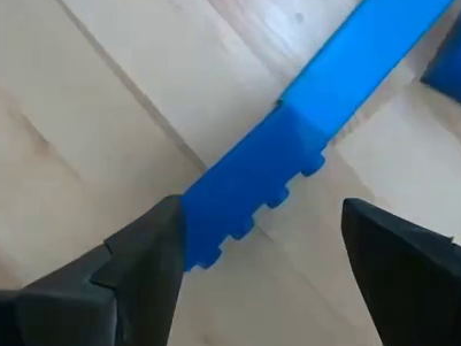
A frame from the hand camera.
1. How far must you still advance to be level with the long bar at <321, 97>?
Roughly 1.4 inches
2. Do we move right or left to line up with the long bar at <321, 97>?
Right
